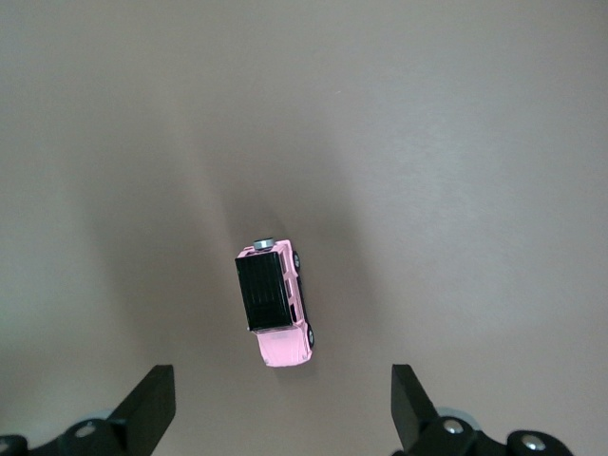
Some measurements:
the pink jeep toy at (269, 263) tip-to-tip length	12.5 cm
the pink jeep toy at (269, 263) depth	33.6 cm
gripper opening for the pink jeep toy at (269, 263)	5.9 cm
